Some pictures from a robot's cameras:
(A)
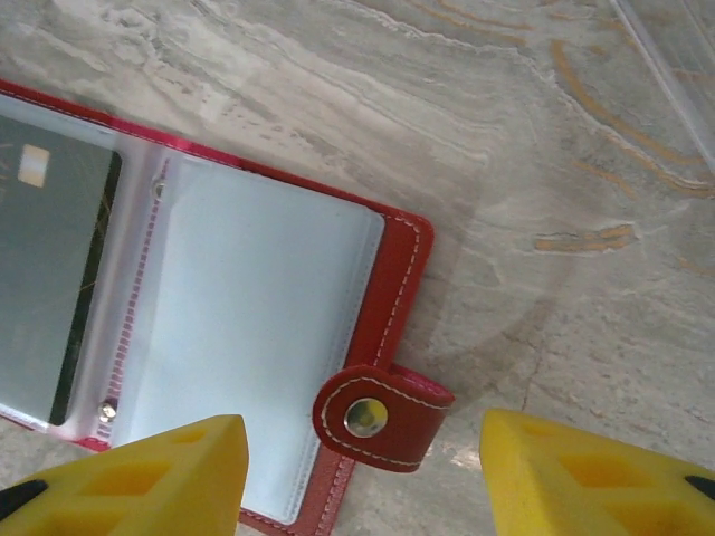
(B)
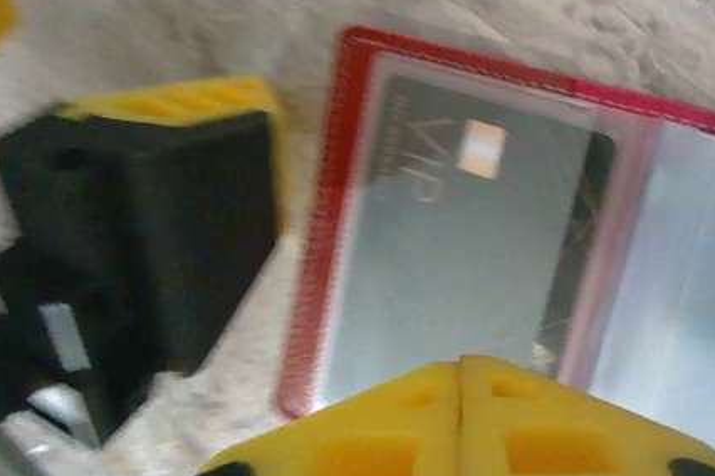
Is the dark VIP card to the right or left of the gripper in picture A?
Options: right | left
left

